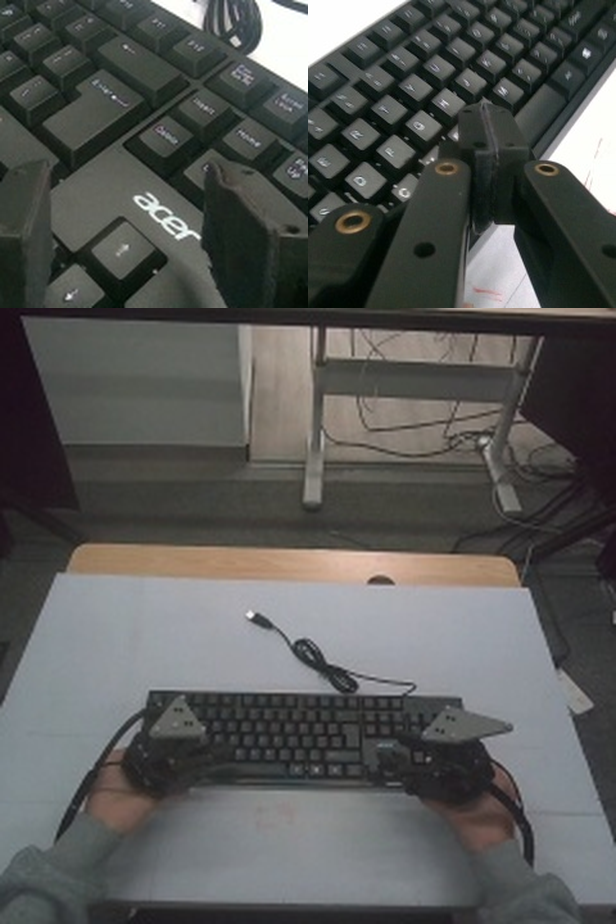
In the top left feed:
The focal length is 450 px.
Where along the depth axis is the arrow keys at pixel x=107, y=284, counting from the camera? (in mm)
approx. 118 mm

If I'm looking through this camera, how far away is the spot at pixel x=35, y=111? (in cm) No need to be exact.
approx. 15 cm

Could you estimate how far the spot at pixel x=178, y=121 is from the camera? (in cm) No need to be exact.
approx. 16 cm

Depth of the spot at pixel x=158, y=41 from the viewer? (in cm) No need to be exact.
approx. 18 cm

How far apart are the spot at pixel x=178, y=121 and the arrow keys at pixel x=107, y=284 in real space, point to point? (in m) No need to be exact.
approx. 0.06 m

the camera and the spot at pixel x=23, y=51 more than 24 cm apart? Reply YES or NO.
NO

